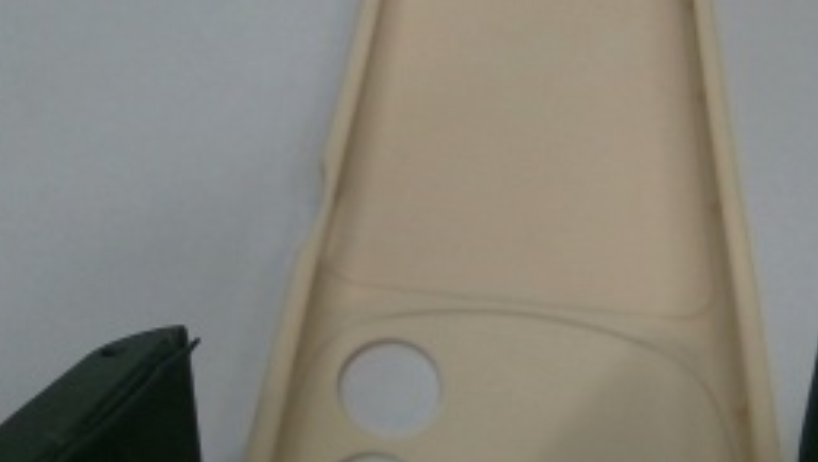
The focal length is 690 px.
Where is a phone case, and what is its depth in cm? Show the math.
Position in the image: (529, 253)
Edges: (288, 304), (755, 304)
Apparent size = 755 - 288 = 467 px
Actual size ≈ 8.6 cm
Depth = focal length · actual size / apparent size = 690 · 8.6 / 467 = 12.7 cm
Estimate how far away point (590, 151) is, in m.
0.147
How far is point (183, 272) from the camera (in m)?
0.131
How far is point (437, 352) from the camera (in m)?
0.124
